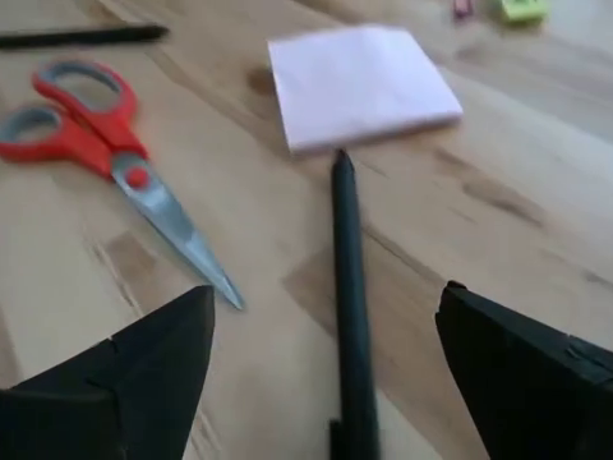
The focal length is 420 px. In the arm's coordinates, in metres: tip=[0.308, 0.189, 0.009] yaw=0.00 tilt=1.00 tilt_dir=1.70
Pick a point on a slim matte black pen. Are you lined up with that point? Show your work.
Slim matte black pen: pixel (348, 267)
Where the gripper would land if it went straight down: (339, 327)
Offset right in the picture ≈ 0.004 m
Offset up in the picture ≈ 0.019 m
Picture right, in the arm's axes = (cos(yaw), sin(yaw)) = (cos(0.00), sin(0.00)) = (1.000, 0.000)
Picture up, in the arm's axes = (-sin(yaw), cos(yaw)) = (0.000, 1.000)
Move = offset right × picture right + offset up × picture up = 0.004 × (1.000, 0.000) + 0.019 × (0.000, 1.000) = (0.004, 0.019) m
New position = tip + move = (0.308, 0.189) + (0.004, 0.019) = (0.312, 0.208) m
Distance to move = √(0.004² + 0.019²) = 0.019 m
Lined up (within 0.02 m)? 0.019 < 0.02, so yes
